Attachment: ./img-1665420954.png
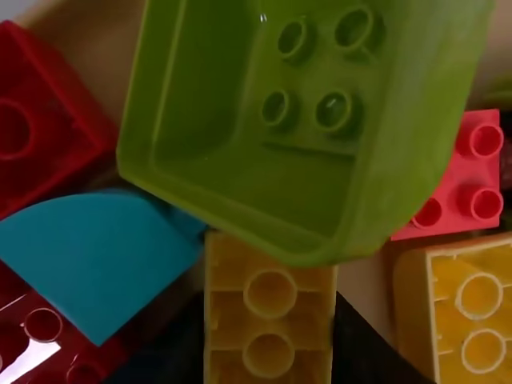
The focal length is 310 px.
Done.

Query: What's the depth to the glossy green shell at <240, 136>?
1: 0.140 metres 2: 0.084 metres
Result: 2
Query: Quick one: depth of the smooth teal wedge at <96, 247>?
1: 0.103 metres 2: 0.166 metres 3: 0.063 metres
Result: 3
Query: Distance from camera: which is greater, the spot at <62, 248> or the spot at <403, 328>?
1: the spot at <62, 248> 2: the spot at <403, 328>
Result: 2
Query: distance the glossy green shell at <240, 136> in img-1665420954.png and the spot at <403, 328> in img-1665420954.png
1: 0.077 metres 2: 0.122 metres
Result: 1
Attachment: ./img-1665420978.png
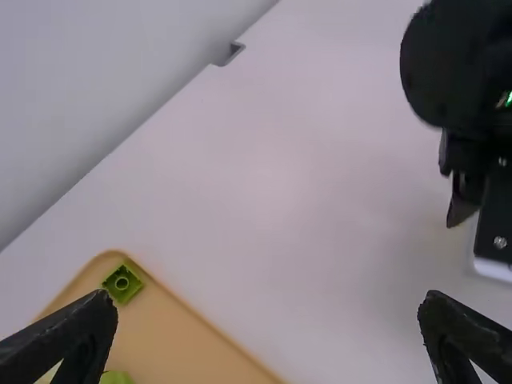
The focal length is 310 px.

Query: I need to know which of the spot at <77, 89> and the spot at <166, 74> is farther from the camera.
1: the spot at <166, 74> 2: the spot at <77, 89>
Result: 1
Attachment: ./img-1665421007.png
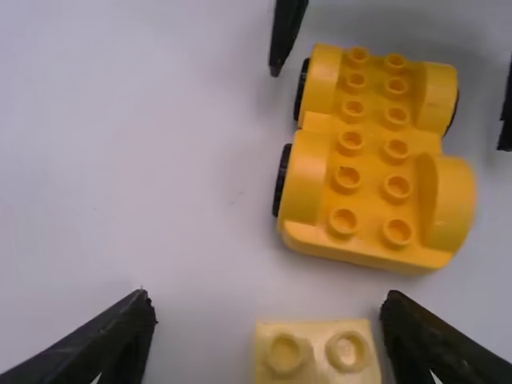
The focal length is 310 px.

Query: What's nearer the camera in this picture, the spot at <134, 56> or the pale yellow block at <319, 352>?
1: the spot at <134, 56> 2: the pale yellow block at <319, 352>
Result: 2
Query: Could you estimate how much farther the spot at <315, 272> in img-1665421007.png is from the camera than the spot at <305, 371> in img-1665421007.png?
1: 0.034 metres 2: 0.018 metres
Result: 1
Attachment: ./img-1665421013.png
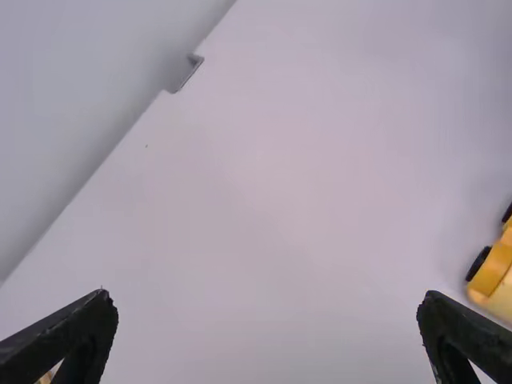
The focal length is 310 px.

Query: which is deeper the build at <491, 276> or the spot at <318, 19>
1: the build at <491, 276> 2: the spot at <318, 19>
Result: 2
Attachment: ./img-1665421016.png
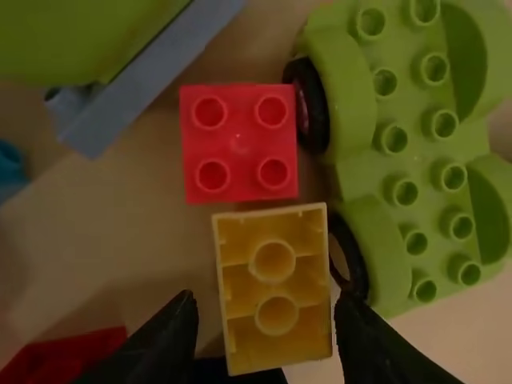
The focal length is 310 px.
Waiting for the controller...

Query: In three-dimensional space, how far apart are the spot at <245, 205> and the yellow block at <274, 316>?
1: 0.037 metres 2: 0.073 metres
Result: 1
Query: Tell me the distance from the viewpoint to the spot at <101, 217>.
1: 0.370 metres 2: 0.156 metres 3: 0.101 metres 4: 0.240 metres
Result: 3
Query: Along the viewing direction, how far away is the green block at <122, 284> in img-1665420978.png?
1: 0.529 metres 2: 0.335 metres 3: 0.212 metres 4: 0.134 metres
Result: 2
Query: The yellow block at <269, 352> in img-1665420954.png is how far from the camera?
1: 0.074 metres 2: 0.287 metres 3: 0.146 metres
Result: 1
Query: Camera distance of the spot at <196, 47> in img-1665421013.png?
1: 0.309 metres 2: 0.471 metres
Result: 2
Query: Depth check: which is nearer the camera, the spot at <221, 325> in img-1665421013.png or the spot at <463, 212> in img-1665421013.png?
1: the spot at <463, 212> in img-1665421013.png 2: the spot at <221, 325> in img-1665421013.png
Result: 1
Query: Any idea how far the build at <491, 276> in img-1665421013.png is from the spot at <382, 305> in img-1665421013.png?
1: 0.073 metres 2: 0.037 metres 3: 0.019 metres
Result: 1
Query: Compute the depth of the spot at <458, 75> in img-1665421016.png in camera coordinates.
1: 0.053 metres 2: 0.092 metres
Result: 2
